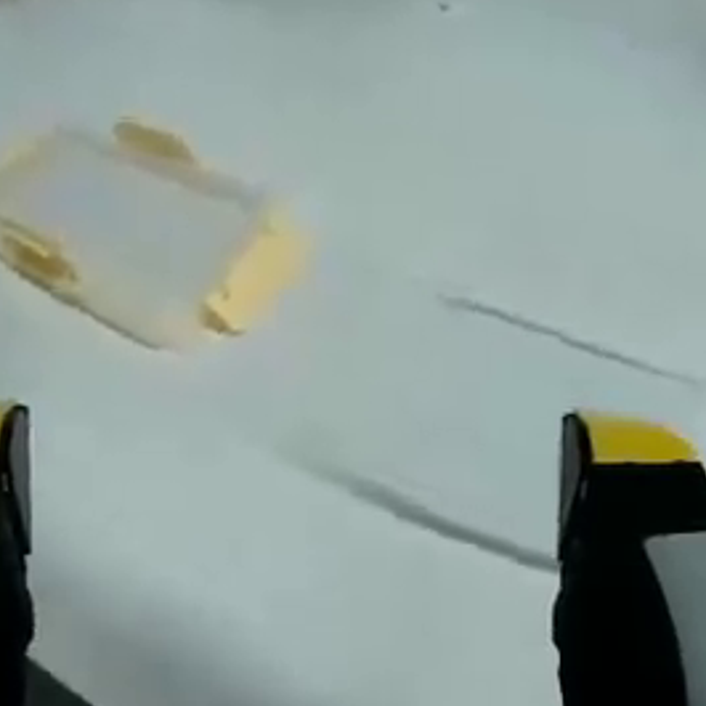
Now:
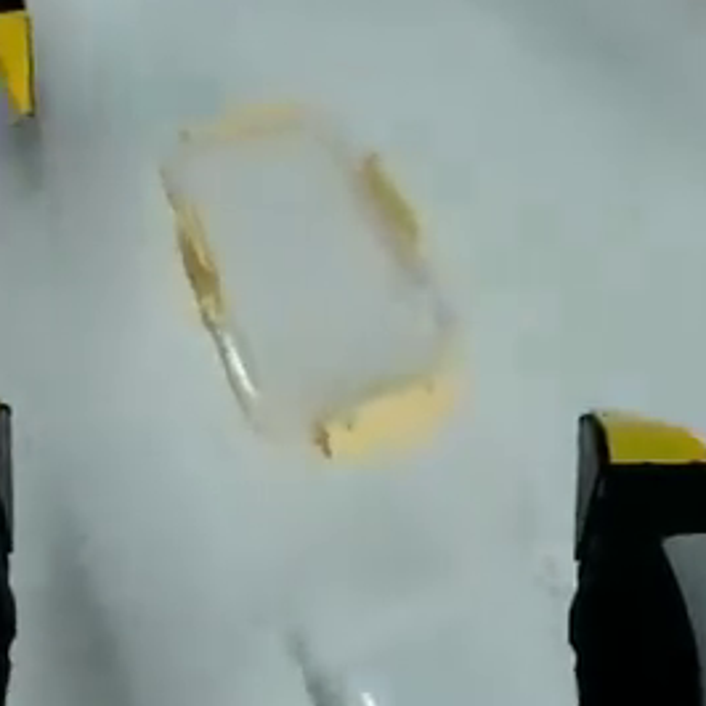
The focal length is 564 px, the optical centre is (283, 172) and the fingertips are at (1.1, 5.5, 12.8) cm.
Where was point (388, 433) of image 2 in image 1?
[264, 288]
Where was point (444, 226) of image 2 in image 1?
[214, 144]
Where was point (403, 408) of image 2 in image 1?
[261, 258]
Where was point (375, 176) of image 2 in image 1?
[134, 130]
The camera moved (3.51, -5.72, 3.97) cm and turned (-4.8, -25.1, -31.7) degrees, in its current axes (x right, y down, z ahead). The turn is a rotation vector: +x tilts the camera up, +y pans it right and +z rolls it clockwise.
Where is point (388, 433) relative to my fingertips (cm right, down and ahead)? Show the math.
Same point in image 1: (264, 288)
Lens distortion: too large to triangulate
Depth: about 21.4 cm
Right of the camera: about 4.4 cm
Down from the camera: about 10.9 cm
From the fingertips = (right, down, depth) - fingertips = (4.4, 10.9, 21.4) - (1.1, 5.5, 12.8) = (3.3, 5.4, 8.6) cm
Between the fingers? no
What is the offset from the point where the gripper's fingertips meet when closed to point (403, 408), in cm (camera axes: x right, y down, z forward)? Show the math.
Same point in image 1: (261, 258)
Lens distortion: too large to triangulate
Depth: about 21.5 cm
Right of the camera: about 5.0 cm
Down from the camera: about 9.8 cm
From the fingertips = (right, down, depth) - fingertips = (5.0, 9.8, 21.5) - (1.1, 5.5, 12.8) = (3.9, 4.3, 8.7) cm
Between the fingers? no
